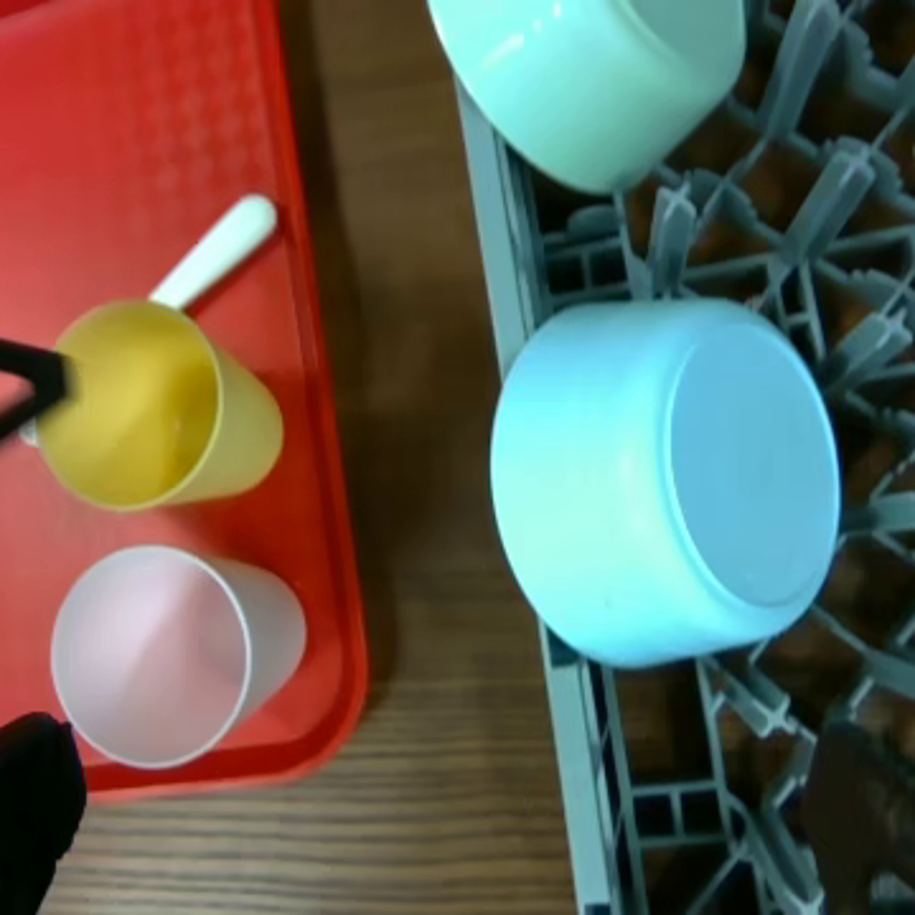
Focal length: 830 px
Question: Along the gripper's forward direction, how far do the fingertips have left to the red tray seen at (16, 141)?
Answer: approx. 377 mm

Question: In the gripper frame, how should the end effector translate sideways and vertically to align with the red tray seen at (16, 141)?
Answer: 218 mm to the left, then 44 mm up

